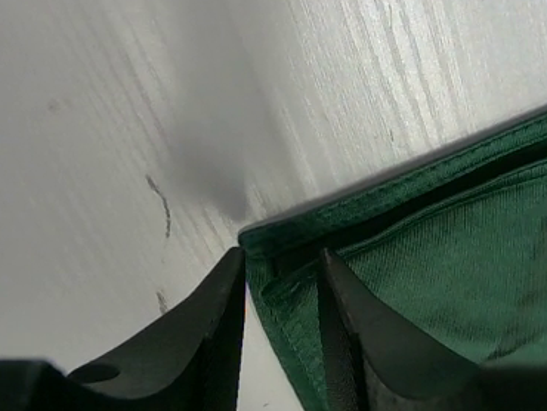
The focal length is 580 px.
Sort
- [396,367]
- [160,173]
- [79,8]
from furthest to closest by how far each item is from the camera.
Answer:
[160,173] > [79,8] > [396,367]

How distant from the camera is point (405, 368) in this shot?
0.250 ft

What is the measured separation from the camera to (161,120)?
5.79 inches

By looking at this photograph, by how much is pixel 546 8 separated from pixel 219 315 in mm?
106

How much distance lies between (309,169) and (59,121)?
0.065 m

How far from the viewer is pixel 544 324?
0.186 metres

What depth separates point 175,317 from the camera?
10.1cm

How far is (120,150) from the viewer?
15.1 cm

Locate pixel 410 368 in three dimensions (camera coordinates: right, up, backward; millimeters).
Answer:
(18, -22, -76)

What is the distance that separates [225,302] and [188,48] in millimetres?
64

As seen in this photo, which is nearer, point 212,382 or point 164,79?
point 212,382

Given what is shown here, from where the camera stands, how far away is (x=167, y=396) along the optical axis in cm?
6.2

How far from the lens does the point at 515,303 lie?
0.181 meters

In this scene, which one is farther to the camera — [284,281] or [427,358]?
[284,281]

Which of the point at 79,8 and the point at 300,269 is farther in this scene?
the point at 300,269

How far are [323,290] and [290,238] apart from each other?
33mm

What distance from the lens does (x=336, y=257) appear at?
140 millimetres

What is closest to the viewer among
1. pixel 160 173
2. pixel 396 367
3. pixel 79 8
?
pixel 396 367

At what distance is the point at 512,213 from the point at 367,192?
0.143ft

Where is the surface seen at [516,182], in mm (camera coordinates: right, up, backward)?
(68, 6, -159)

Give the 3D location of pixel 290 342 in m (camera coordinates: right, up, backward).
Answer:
(0.005, -0.043, -0.185)

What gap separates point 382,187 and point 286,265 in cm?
3.7

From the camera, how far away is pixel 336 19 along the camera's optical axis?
0.136m
